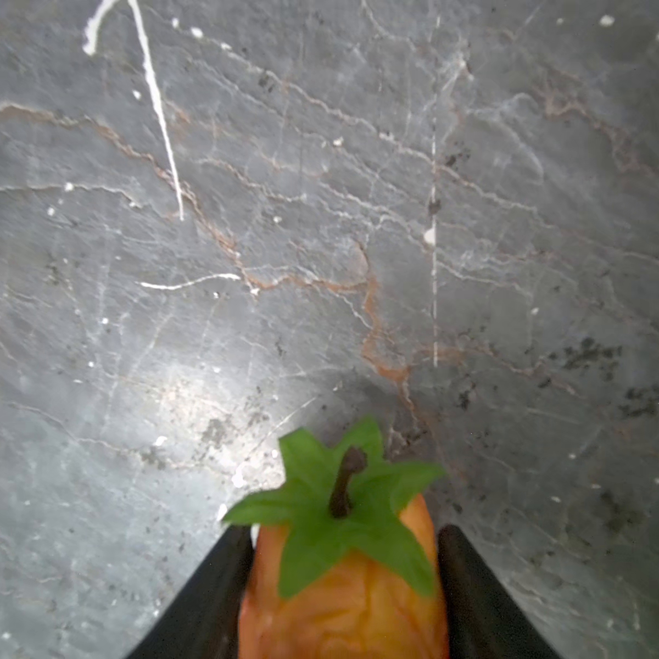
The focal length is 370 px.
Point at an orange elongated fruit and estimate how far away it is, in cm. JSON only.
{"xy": [344, 593], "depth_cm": 6.8}
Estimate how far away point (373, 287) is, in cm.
10.6
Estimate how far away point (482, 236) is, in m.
0.102
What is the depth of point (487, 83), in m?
0.097
